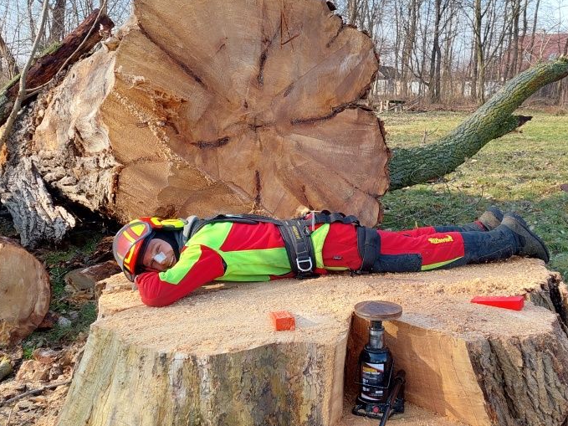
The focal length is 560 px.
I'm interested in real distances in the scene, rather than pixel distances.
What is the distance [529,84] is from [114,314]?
532cm

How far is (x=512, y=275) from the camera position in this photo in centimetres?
261

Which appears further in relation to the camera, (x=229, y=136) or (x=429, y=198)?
(x=429, y=198)

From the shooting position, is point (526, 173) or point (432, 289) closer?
point (432, 289)

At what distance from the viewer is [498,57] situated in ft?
93.2

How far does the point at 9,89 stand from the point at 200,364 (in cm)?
483

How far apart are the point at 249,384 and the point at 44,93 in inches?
148

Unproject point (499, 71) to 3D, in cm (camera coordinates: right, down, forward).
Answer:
(1113, -728, 2885)

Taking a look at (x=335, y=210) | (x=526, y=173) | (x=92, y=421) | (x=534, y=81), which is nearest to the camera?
(x=92, y=421)

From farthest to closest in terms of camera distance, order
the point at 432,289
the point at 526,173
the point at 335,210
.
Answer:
1. the point at 526,173
2. the point at 335,210
3. the point at 432,289

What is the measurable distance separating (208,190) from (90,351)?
199cm

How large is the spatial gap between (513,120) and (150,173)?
14.2ft

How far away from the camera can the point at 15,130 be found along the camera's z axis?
5021mm

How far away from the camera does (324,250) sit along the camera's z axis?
2.75 metres

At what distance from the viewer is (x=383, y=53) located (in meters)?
27.7

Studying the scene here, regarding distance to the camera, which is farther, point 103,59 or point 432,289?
point 103,59

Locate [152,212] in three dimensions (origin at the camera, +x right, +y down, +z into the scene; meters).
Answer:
(-0.88, 0.00, 3.75)

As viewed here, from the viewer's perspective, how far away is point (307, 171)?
13.3ft

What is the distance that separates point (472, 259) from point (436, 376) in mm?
1095

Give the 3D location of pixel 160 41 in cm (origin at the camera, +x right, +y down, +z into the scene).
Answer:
(-76, -105, 347)

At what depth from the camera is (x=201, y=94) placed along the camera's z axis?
3.66 metres

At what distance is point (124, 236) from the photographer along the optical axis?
2.70 meters

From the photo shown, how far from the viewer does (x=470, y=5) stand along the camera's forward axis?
2672cm
